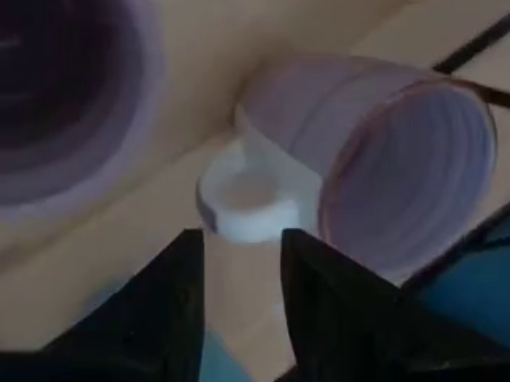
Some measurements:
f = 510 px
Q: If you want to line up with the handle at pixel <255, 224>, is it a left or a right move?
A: Right
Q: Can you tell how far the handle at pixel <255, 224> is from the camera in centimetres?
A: 20.8 centimeters
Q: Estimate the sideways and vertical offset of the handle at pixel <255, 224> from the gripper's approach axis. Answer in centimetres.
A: Right: 1.1 centimeters; down: 3.8 centimeters
